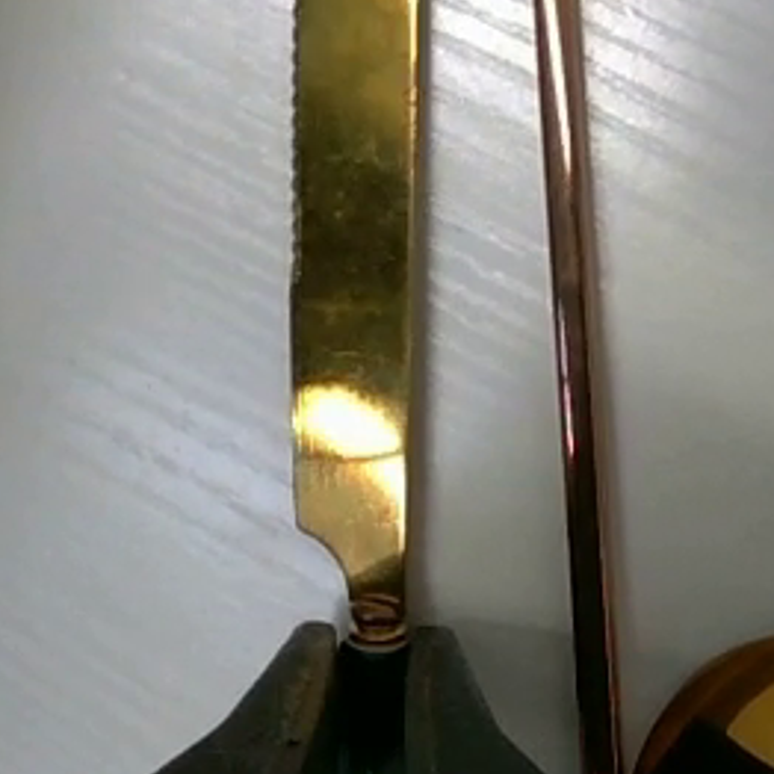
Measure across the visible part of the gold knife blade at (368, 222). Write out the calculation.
Actual size: about 1.5 cm
Edges: (297, 221), (419, 223)
Size in pixels = sqrt((419 - 297)^2 + (223 - 221)^2) = 122 px
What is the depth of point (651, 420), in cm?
13.4
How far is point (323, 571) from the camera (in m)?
0.153
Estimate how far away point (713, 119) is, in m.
0.123
